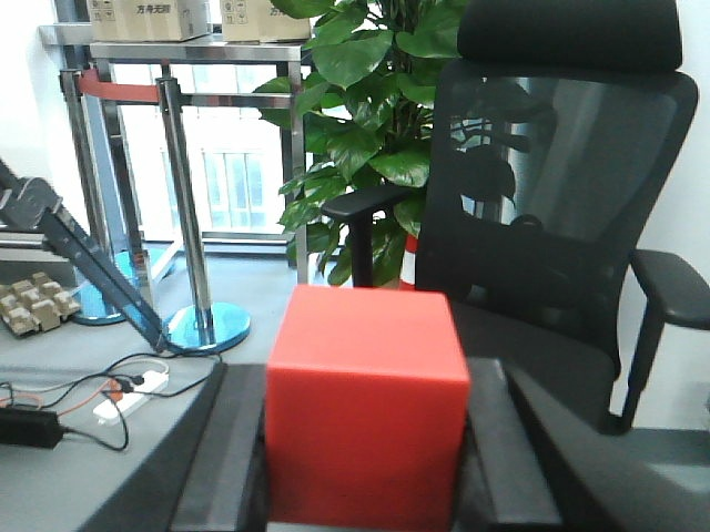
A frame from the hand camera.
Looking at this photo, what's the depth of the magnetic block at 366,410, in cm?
8.3 centimeters
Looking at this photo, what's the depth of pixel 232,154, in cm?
237.6 centimeters
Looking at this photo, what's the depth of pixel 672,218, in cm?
112.0 centimeters
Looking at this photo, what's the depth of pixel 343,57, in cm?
131.5 centimeters
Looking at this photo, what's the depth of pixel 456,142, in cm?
118.4 centimeters
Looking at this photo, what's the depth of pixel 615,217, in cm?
104.0 centimeters
